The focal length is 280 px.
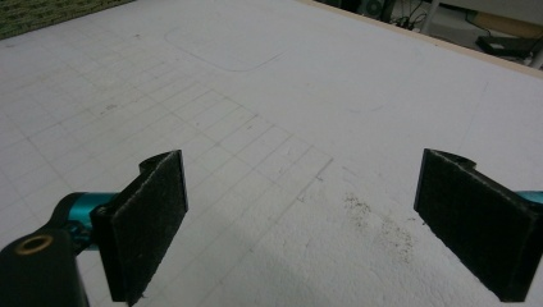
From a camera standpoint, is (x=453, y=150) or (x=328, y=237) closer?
(x=328, y=237)

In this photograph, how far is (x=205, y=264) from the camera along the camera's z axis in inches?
6.17

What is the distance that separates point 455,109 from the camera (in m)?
0.265

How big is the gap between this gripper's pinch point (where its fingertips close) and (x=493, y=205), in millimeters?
64

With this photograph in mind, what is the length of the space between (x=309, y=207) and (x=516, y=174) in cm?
16.5

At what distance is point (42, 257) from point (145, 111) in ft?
0.700

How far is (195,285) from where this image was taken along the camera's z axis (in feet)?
0.487

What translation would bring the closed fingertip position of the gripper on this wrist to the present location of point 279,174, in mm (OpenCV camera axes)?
(-3, 9, 90)

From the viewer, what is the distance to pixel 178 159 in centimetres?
9.8

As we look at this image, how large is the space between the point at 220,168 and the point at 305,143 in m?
0.070

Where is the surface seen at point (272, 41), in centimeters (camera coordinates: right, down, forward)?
(0.1, -13.9, 34.6)

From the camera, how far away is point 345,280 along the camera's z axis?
0.503 feet

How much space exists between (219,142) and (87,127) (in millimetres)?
112

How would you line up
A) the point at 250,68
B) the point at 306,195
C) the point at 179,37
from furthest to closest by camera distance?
the point at 179,37
the point at 250,68
the point at 306,195

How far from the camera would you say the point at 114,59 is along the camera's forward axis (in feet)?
1.001

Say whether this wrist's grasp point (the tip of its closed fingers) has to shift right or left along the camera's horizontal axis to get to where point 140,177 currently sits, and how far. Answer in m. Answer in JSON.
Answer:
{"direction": "left", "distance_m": 0.045}

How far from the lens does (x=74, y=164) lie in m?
0.203

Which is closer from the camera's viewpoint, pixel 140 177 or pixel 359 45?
pixel 140 177

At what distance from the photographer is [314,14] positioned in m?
0.411

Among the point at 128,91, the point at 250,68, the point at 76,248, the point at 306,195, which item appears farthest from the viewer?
the point at 250,68

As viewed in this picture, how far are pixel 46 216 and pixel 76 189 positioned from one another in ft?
0.074

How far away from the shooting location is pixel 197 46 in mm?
331

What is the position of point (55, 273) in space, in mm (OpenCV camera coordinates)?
(-38, 21, 48)

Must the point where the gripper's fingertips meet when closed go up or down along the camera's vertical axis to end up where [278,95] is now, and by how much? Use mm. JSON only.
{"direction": "up", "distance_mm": 62}

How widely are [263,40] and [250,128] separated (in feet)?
0.545

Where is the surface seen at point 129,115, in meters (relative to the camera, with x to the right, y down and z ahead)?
(-0.123, -0.033, 0.242)

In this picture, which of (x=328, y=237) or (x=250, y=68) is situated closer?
(x=328, y=237)
